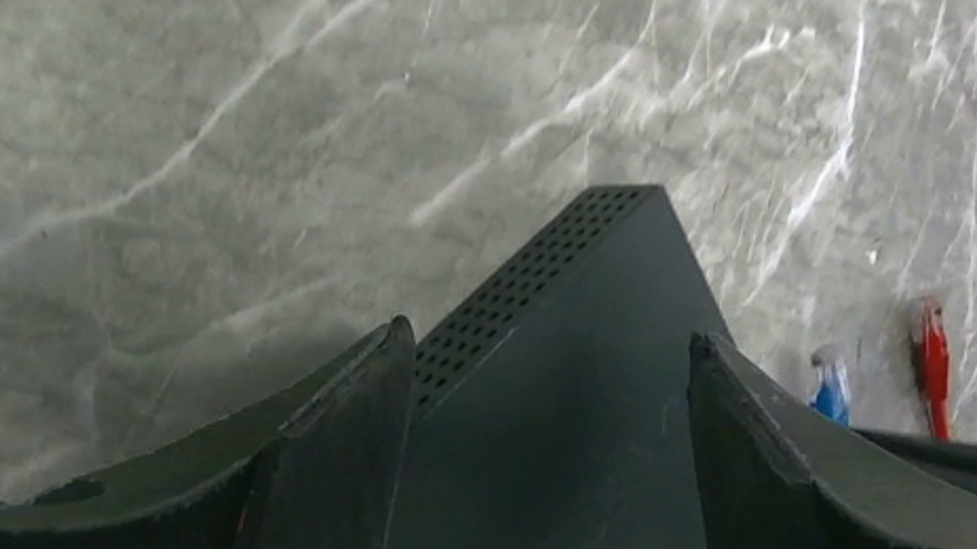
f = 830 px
[INFO] left or right the red plug at 929,332: Right.
[INFO] the red plug at 929,332 distance along gripper axis: 105mm.
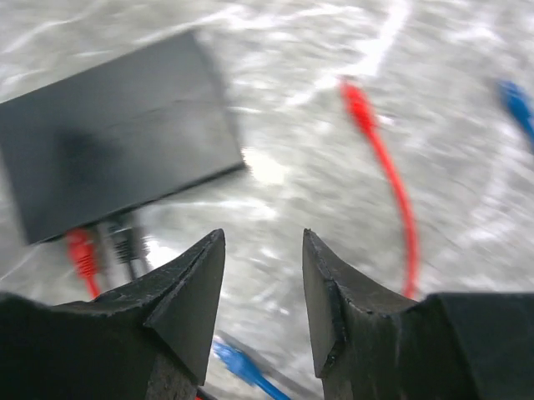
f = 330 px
[INFO] left or right the red plug at 78,239: Left.
[INFO] the red plug at 78,239 distance along gripper axis: 40mm.
